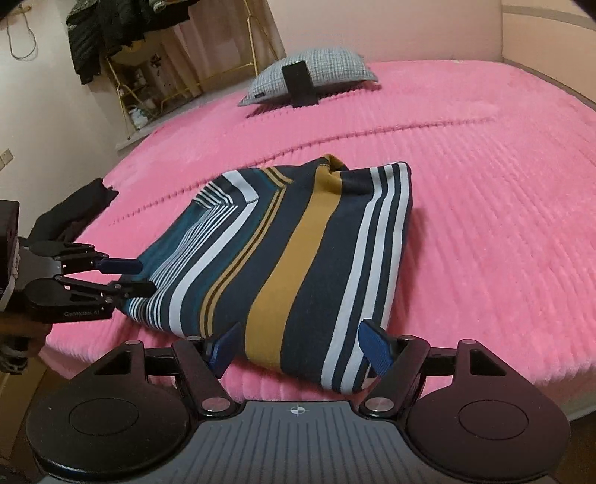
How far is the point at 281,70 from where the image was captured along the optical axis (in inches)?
29.36

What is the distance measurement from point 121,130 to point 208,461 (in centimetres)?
268.8

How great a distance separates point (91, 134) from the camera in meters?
1.656

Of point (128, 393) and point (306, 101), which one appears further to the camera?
point (306, 101)

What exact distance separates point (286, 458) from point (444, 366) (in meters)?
0.063

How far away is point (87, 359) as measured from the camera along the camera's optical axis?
0.953ft

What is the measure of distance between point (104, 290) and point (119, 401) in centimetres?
17.9

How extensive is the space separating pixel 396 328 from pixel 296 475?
0.194 meters

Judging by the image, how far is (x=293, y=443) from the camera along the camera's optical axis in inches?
1.90

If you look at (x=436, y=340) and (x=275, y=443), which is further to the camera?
(x=436, y=340)

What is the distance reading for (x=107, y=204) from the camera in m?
0.696

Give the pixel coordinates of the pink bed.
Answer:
(484, 194)

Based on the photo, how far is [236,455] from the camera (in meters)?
0.045

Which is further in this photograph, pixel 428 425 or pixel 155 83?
pixel 155 83

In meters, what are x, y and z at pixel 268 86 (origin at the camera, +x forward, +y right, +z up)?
(0.765, -0.088, 0.544)

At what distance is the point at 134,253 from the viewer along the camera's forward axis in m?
0.436

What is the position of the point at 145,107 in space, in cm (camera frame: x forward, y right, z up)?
(209.3, -142.1, 143.4)

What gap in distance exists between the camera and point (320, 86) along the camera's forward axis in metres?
0.738
